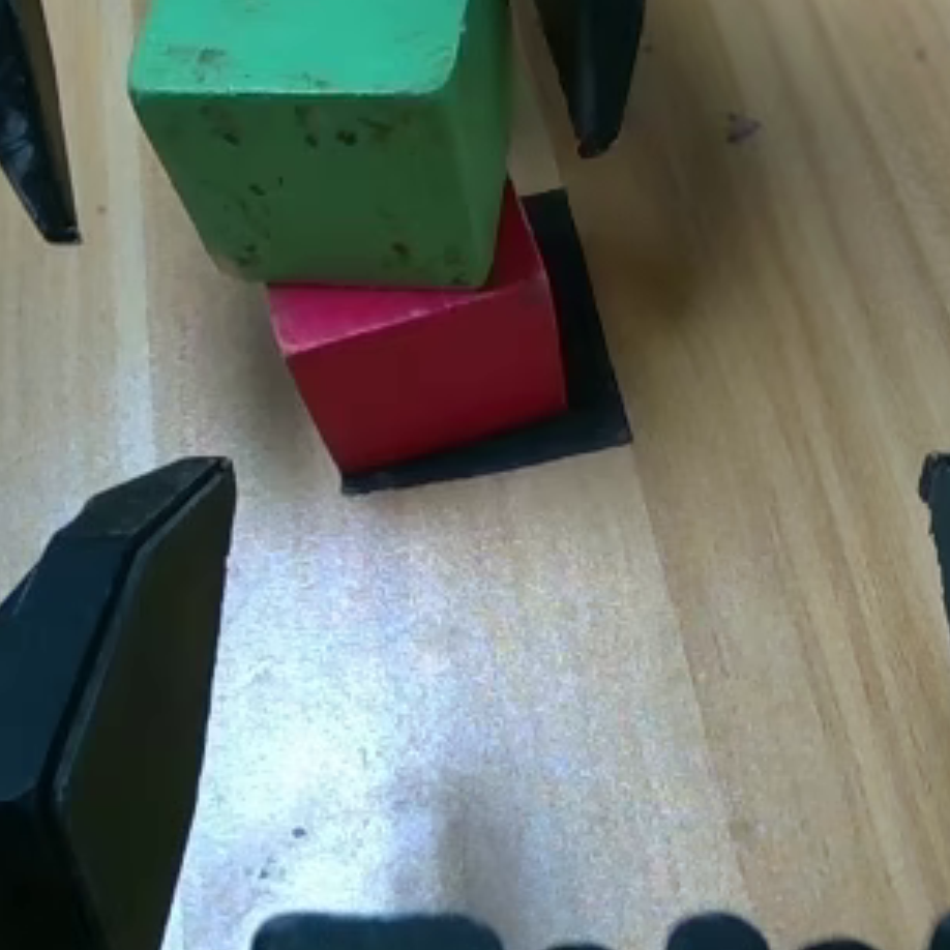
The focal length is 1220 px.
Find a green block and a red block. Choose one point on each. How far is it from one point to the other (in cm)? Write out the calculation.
Green block: pixel (321, 66), depth ≈ 13.6 cm
Red block: pixel (411, 374), depth ≈ 17.7 cm
Offset across the image ≈ 3.3 cm
Depth offset = 17.7 - 13.6 = 4.1 cm
Total distance = √(offset across the image² + depth offset²) = √(3.3² + 4.1²) = 5.3 cm
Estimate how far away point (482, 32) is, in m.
0.148
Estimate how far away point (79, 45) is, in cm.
25.5
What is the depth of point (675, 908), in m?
0.161
